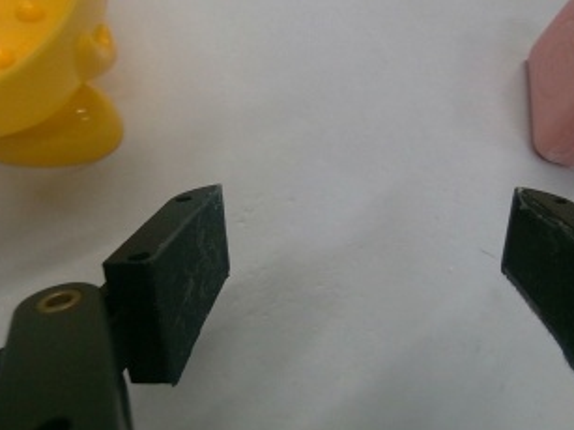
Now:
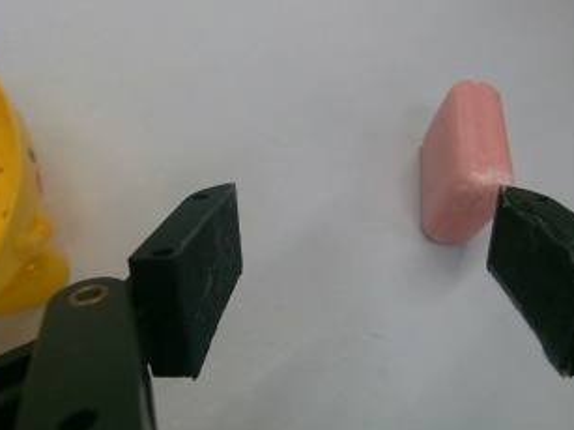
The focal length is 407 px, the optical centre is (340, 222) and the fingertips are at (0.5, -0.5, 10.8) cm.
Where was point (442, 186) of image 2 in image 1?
out of view
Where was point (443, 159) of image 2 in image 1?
out of view
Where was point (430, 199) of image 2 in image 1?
[550, 108]
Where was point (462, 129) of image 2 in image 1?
out of view
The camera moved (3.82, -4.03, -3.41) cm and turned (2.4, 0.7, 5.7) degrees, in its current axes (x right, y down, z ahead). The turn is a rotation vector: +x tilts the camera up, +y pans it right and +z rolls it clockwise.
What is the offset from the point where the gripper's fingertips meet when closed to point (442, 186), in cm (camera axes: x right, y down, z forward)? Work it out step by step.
In image 1: out of view, so can't triangulate
Estimated depth ≈ 20.0 cm
Right of the camera = (x − centre x) × depth ÷ focal length = (442 − 340) × 20.0 ÷ 407 = 5.0 cm
Down from the camera = (y − centre y) × depth ÷ focal length = (186 − 222) × 20.0 ÷ 407 = -1.8 cm
Offset = (right, down, depth) − fingertips = (5.0, -1.8, 20.0) − (0.5, -0.5, 10.8) = (4.5, -1.3, 9.2) cm
Is that point where the fingertips would close? no
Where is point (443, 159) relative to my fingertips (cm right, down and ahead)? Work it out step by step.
In image 1: out of view, so can't triangulate
Estimated depth ≈ 20.7 cm
Right of the camera = (x − centre x) × depth ÷ focal length = (443 − 340) × 20.7 ÷ 407 = 5.2 cm
Down from the camera = (y − centre y) × depth ÷ focal length = (159 − 222) × 20.7 ÷ 407 = -3.2 cm
Offset = (right, down, depth) − fingertips = (5.2, -3.2, 20.7) − (0.5, -0.5, 10.8) = (4.7, -2.7, 9.9) cm
Is that point where the fingertips would close? no
